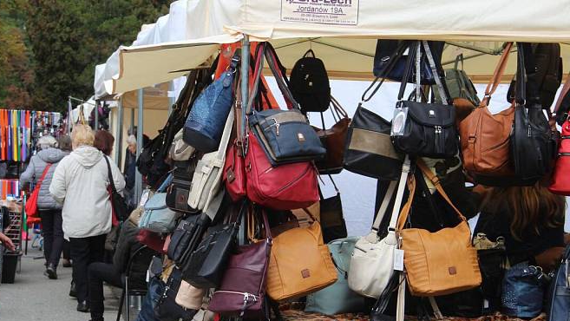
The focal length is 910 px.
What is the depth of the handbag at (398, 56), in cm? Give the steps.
Endpoints: (373, 57), (440, 63)
Physical size ≈ 34.7 cm
Size in the image = √((440 - 373)² + (63 - 57)²) = 67 px
Distance = focal length · physical size / size in the image = 910 · 34.7 / 67 = 471.3 cm
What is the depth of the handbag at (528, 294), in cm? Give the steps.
Endpoints: (525, 262), (525, 319)
Physical size ≈ 29.9 cm
Size in the image = 319 - 262 = 57 px
Distance = focal length · physical size / size in the image = 910 · 29.9 / 57 = 477.4 cm
